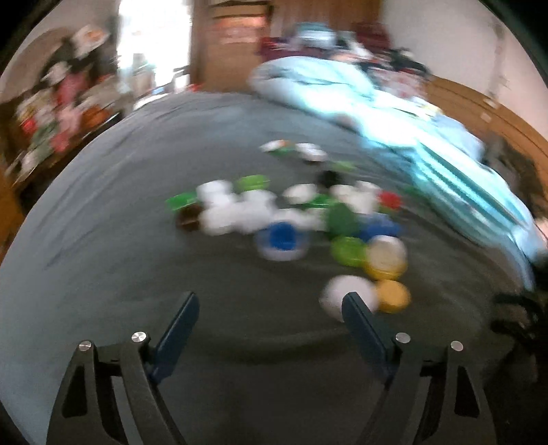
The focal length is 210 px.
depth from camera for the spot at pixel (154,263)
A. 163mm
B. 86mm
A
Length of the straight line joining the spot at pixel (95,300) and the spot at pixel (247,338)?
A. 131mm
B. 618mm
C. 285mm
A
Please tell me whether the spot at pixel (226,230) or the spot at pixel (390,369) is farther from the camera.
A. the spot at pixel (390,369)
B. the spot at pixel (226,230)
B
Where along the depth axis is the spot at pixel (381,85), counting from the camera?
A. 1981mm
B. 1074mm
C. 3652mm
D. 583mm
B
